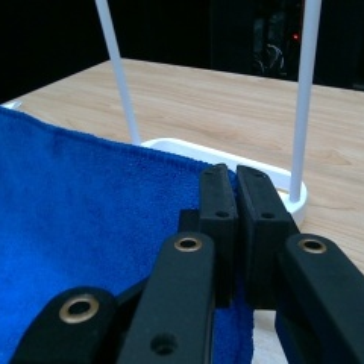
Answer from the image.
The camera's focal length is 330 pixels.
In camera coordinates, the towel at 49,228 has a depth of 8.8 in.
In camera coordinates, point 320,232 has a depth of 9.3 in.
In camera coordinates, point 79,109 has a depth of 18.8 in.
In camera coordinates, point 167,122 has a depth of 16.2 in.
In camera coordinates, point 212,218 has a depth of 3.0 in.
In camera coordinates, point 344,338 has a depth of 1.8 in.
